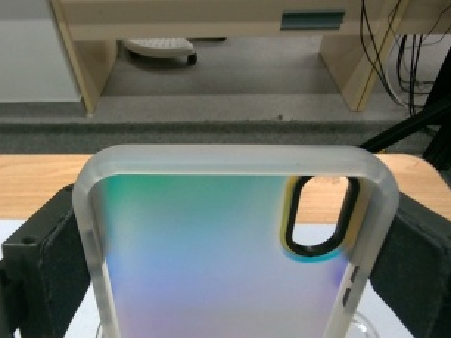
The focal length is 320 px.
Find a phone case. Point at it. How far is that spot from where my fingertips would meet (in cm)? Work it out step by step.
Where the fingertips would meet: pixel (222, 195), depth ≈ 11.2 cm
Phone case: pixel (210, 287), depth ≈ 8.3 cm
Forward = object depth - fingertip depth = 8.3 - 11.2 = -2.9 cm
Right of the fingertips ≈ -0.5 cm
Down from the fingertips ≈ 2.2 cm
Straight-line distance = √(forward² + right² + down²) = √((-2.9)² + (-0.5)² + 2.2²) = 3.7 cm
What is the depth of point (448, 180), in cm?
109.1
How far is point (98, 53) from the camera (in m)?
1.492
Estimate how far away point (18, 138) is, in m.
1.355
